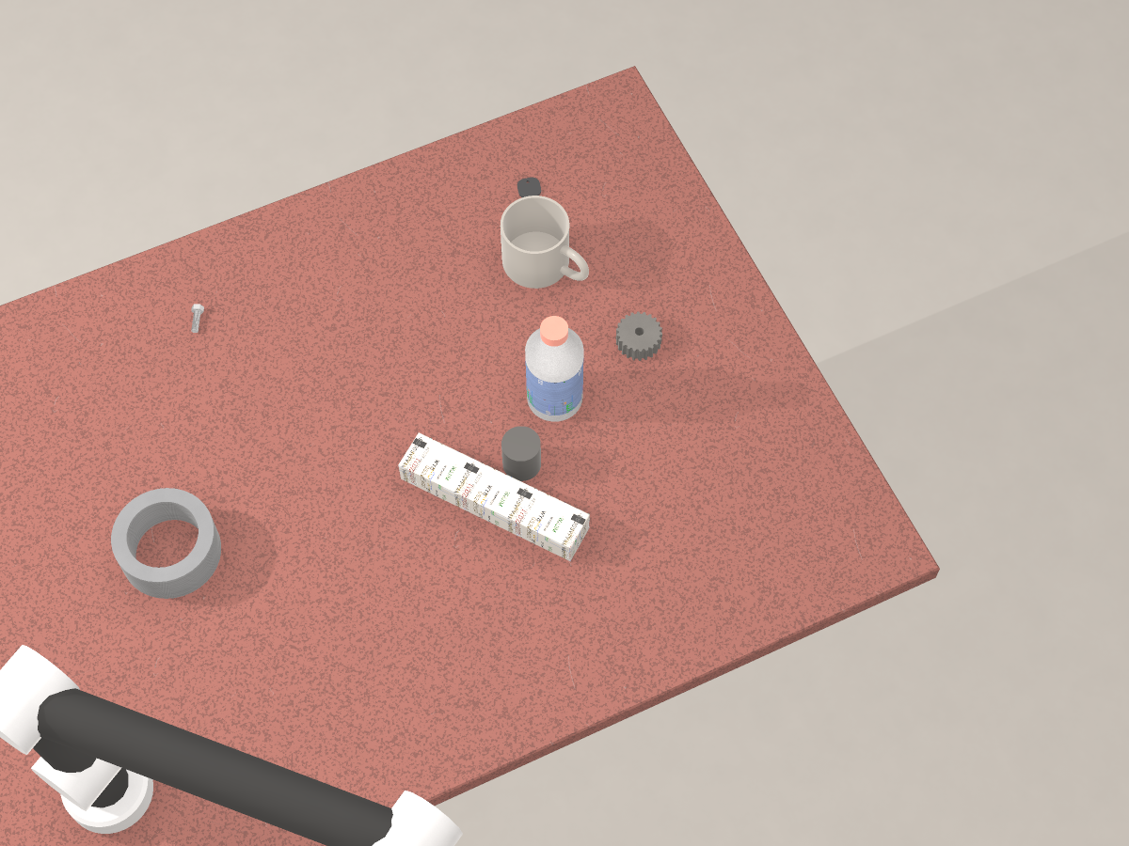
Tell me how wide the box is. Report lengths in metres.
0.05 m
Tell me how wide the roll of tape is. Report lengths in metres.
0.11 m
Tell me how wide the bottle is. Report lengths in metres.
0.06 m
